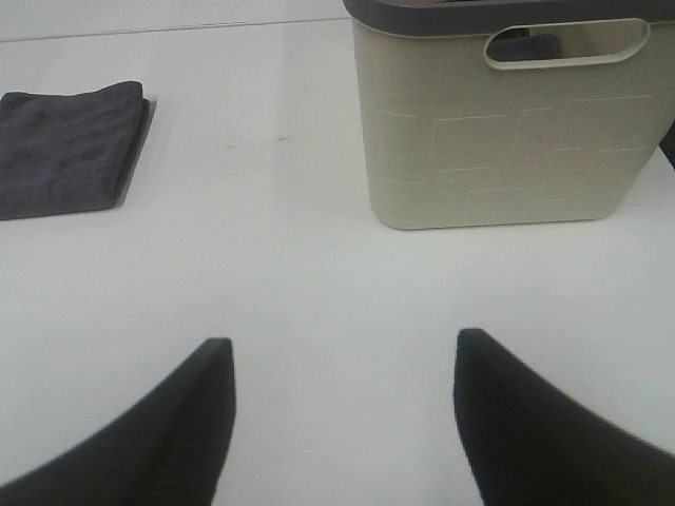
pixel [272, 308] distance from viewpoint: 413 mm
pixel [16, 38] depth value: 689 mm
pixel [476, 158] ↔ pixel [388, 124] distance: 72 mm
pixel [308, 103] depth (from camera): 577 mm
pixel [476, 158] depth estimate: 383 mm
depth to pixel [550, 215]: 441 mm
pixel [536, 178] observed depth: 402 mm
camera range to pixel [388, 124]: 362 mm
